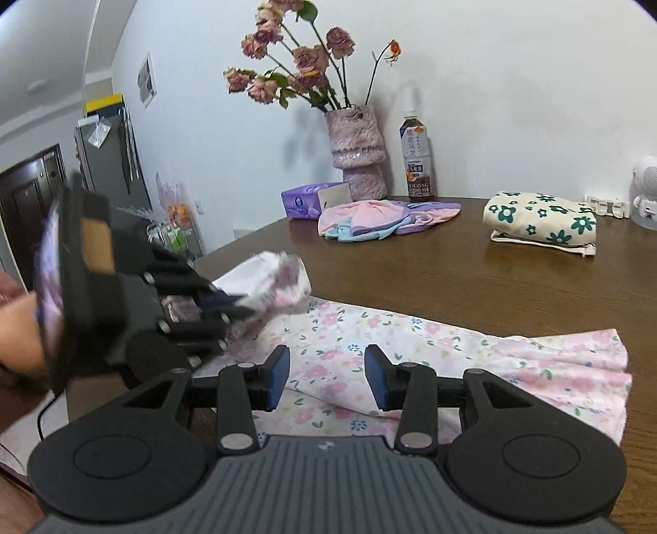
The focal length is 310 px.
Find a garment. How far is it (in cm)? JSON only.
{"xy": [370, 215], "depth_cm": 52.1}
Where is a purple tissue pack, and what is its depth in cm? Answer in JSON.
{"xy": [302, 203], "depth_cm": 67.7}
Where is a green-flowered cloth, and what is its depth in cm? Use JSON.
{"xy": [548, 219], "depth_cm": 32.5}
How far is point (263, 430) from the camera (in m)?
0.186
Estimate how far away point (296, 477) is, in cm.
4.4
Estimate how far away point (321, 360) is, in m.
0.242
